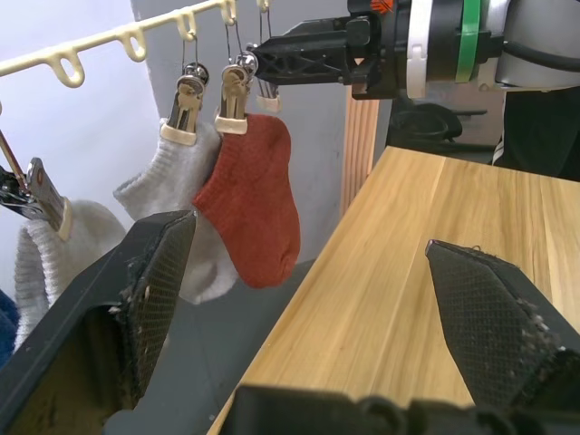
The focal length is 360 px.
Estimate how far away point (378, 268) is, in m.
0.402
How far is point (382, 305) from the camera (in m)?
0.363
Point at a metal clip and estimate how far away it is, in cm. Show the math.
Location: (236, 76)
Opposite edges: (222, 90), (248, 94)
Size in pixels = √((248 − 222)² + (94 − 90)²) = 26 px
Real size ≈ 1.5 cm
Depth = focal length × real size ÷ size in pixels = 360 × 1.5 ÷ 26 = 20.8 cm
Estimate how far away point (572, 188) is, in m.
0.471
